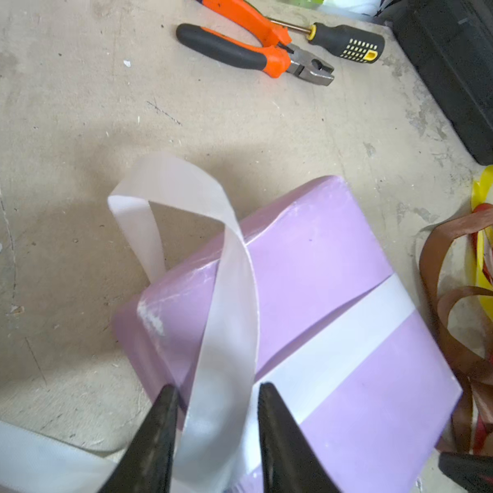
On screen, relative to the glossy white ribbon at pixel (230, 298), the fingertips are lower.
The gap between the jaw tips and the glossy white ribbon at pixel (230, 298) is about 3cm.
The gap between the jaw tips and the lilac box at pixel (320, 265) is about 7cm.
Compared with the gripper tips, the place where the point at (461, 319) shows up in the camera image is higher.
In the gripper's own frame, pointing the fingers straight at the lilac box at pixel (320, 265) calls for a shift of 5cm right and 2cm up.
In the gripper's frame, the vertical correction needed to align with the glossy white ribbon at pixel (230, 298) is 2cm up.
